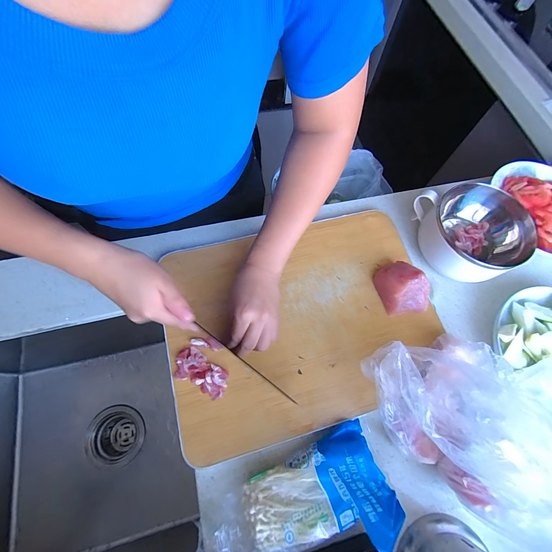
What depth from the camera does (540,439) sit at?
0.23 metres

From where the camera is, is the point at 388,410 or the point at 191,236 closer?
the point at 388,410

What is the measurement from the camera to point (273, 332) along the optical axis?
36.9 centimetres

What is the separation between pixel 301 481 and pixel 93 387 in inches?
18.44

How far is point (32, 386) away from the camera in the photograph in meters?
0.56

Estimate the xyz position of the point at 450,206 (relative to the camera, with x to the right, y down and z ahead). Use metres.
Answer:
(0.280, -0.112, 0.449)

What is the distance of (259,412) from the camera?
363mm

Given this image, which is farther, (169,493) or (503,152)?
(503,152)

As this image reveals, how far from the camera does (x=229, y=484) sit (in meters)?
0.34

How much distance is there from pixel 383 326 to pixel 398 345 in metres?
0.12

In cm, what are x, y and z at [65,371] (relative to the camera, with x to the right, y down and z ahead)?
(-43.3, 19.6, 57.5)

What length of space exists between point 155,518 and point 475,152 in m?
1.25

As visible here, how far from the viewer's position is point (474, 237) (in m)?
0.46

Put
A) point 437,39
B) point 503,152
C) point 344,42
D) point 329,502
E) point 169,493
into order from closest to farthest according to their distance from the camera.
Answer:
point 344,42
point 329,502
point 169,493
point 503,152
point 437,39

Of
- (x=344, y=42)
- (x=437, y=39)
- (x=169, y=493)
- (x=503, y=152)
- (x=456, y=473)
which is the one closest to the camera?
(x=344, y=42)

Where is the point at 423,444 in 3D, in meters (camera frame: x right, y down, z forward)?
(0.182, 0.208, 0.345)

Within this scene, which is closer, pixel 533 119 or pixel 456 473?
pixel 456 473

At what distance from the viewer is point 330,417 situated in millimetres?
368

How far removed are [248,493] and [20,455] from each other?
19.24 inches

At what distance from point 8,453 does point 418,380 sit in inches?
27.28

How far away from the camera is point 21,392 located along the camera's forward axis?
0.55m

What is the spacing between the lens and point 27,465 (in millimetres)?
518

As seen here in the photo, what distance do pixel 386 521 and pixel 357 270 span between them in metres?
0.31
